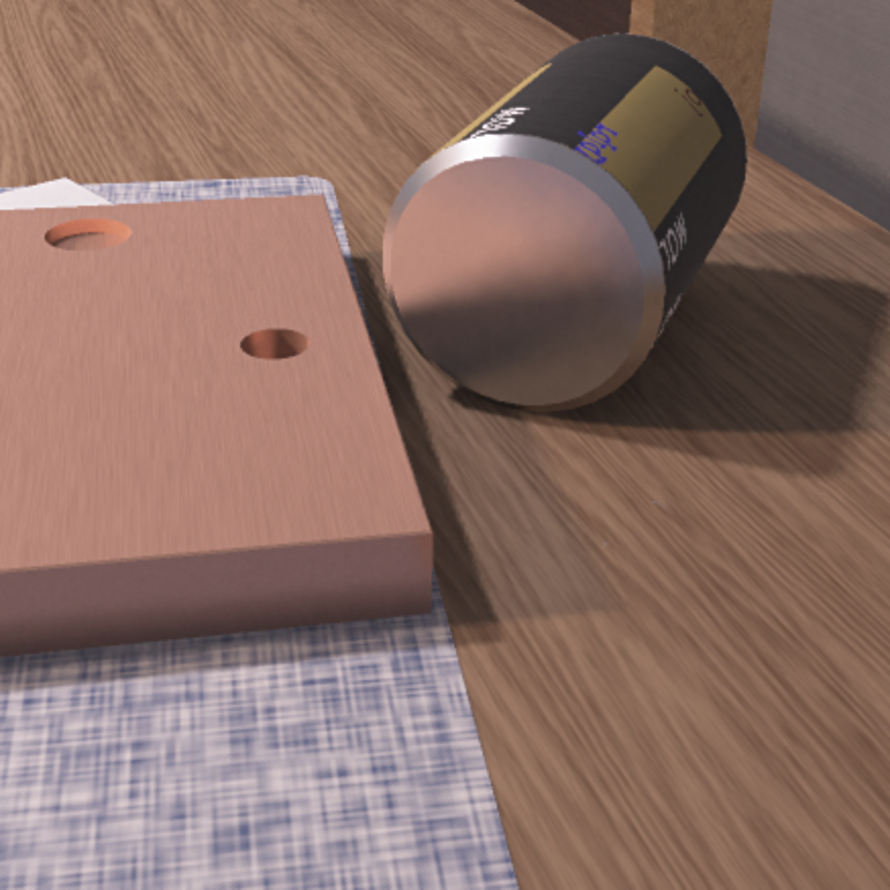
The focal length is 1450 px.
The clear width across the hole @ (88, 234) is 2.5 cm.
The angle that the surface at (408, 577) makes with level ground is 90 deg.
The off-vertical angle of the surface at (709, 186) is 17 deg.
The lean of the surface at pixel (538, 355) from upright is 0 deg.
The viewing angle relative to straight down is 59 deg.
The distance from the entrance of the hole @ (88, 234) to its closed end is 0.4 cm.
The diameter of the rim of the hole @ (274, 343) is 1.7 cm.
